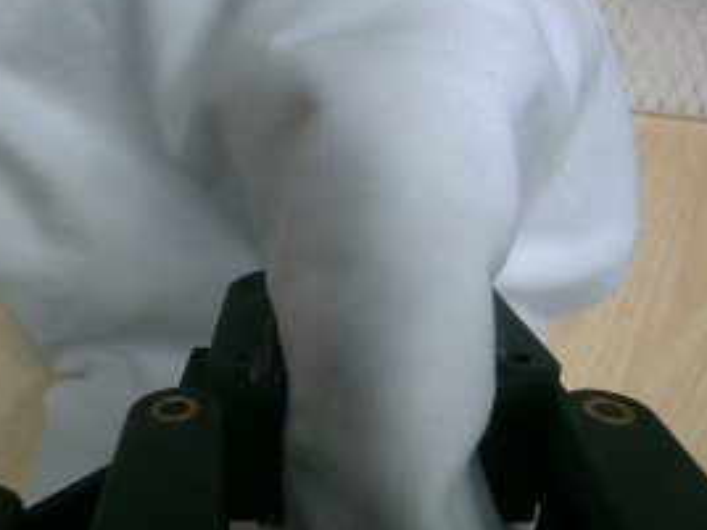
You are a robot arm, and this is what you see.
Along the viewing direction, how far away is pixel (238, 520) in centimeters? Roughly is fine.
=> 8 cm.
Along the viewing direction, how far away is pixel (11, 69) in centimeters? Roughly is fine.
=> 10 cm.
Along the viewing direction, how far away is pixel (122, 64) in centimeters? Roughly is fine.
=> 10 cm.
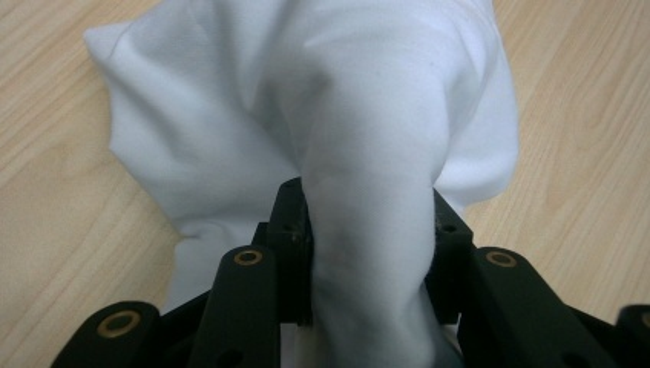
Along the viewing direction, how far away is pixel (183, 169) in centimeters? Roughly is fine.
=> 10 cm.
Along the viewing direction, how far away is pixel (311, 287) in centimeters? Roughly is fine.
=> 8 cm.
Along the viewing direction, how far away is pixel (546, 46) in centimeters? Roughly is fine.
=> 18 cm.
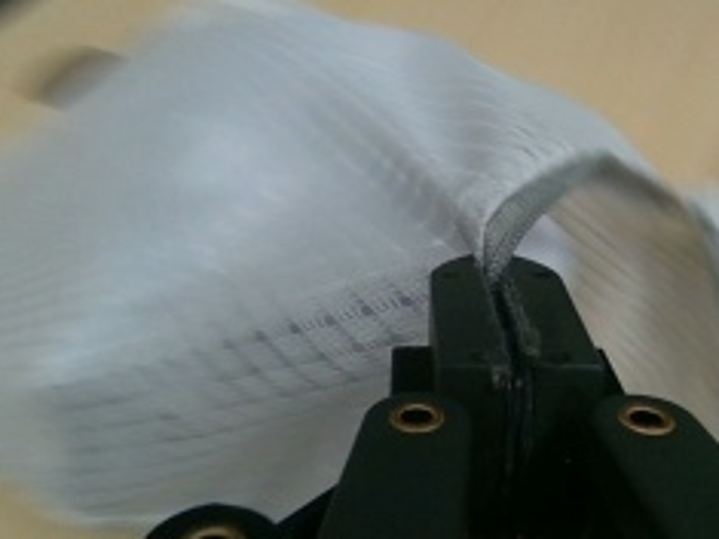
Along the viewing direction, how far away is pixel (686, 50) in centimeters? Roughly is fine.
=> 35 cm.
Along the viewing direction, how far away is pixel (151, 26) in centimeters? Roughly is fine.
=> 41 cm.
Along the viewing direction, how far away is pixel (592, 22) in centimeters? Roughly is fine.
=> 37 cm.
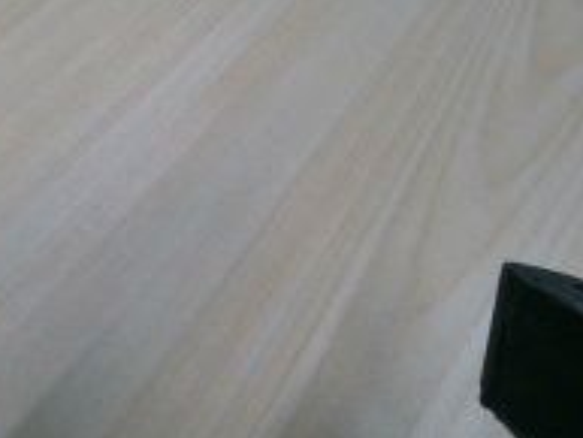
Along the viewing direction, how far away is pixel (209, 433) in centimeters? Roughly is fine.
=> 12 cm.
Along the viewing direction, how far away is pixel (442, 433) in centimeters? Roughly is fine.
=> 13 cm.
Along the viewing direction, how far away is pixel (282, 16) in centimeters? Roughly is fine.
=> 18 cm.
